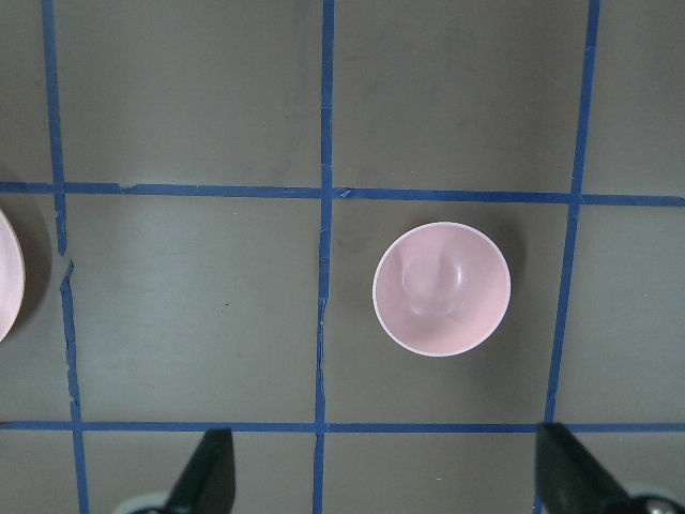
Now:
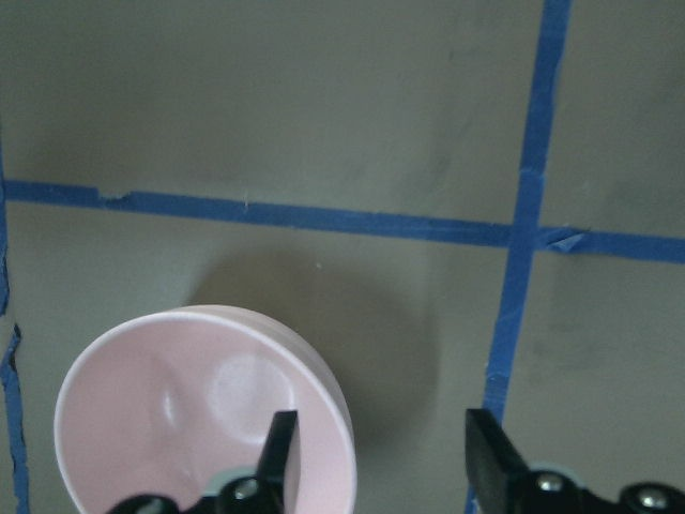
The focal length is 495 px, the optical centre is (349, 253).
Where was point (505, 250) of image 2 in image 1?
[319, 199]
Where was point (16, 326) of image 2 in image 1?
[71, 260]
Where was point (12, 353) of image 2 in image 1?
[68, 276]
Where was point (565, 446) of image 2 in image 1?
[357, 289]
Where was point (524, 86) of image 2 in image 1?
[319, 128]
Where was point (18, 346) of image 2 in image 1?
[72, 272]
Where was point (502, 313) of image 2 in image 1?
[322, 228]
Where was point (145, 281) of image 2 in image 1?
[145, 229]
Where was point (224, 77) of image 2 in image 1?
[183, 127]
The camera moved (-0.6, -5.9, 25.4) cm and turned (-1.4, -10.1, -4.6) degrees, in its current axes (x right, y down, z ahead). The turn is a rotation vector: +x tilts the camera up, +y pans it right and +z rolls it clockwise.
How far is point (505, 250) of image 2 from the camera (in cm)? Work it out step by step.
Match in image 1: (319, 199)
Lens distortion: small
Without the rotation = (319, 199) rotated by (1.4, 10.1, 4.6) degrees = (411, 188)
Shift in x = 411 - 505 = -94 px
Pixels from centre = 411 - 349 = 62 px
Depth = (focal length × move right - pixels from centre × move ahead) / shift = (495 × (-0.6) - 62 × 25.4) / (-94) = (-297 - 1574.8) / (-94) = -1871.8 / (-94) = 19.9 cm
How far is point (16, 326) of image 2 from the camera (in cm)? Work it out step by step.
Match in image 1: (71, 260)
Lens distortion: small
Without the rotation = (71, 260) rotated by (1.4, 10.1, 4.6) degrees = (177, 231)
Shift in x = 177 - 16 = 161 px
Pixels from centre = 177 - 349 = -172 px
Depth = (focal length × move right - pixels from centre × move ahead) / shift = (495 × (-0.6) - (-172) × 25.4) / 161 = (-297 - (-4368.8)) / 161 = 4071.8 / 161 = 25.3 cm
